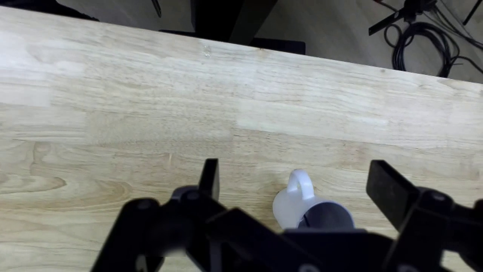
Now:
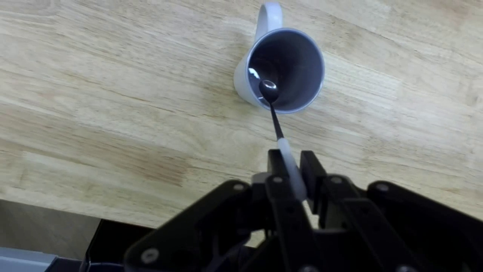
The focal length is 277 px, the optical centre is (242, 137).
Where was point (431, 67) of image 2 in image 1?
[432, 158]
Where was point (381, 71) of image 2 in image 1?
hidden
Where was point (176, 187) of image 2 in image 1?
out of view
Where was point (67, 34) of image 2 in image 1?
hidden
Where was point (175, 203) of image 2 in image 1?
out of view
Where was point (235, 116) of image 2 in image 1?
hidden
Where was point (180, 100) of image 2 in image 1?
hidden
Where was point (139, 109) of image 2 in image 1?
hidden
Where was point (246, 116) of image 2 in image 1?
hidden
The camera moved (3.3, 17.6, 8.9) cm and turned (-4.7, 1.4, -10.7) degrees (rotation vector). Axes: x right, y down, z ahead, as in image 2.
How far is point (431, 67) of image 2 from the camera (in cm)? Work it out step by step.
Match in image 1: (432, 158)
Lens distortion: small
Without the rotation = (432, 158) rotated by (4.7, -1.4, 10.7) degrees = (416, 169)
Parallax in y = 169 - 67 = 102 px
Pixels from centre = 169 - 137 = 32 px
Depth = (focal length * move down - pixels from centre * move ahead) / parallax = (277 * 17.6 - 32 * 8.9) / 102 = (4875.2 - 284.8) / 102 = 4590.4 / 102 = 45.0 cm
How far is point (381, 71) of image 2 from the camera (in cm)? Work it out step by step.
Match in image 1: hidden, so can't triangulate
Estimated depth ≈ 44.0 cm
